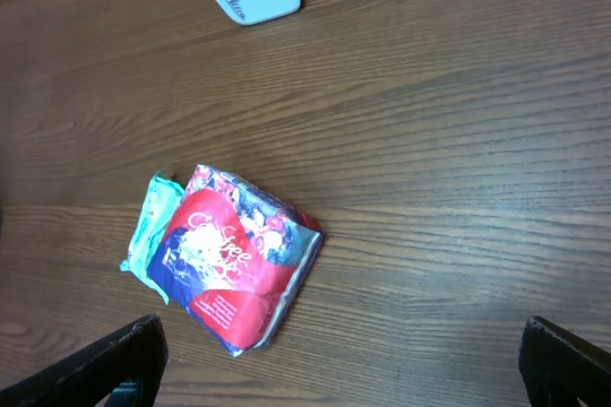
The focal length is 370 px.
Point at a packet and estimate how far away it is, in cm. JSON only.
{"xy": [232, 260], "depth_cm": 29.8}
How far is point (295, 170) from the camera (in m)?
0.36
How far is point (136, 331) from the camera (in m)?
0.08
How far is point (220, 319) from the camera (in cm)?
29.7
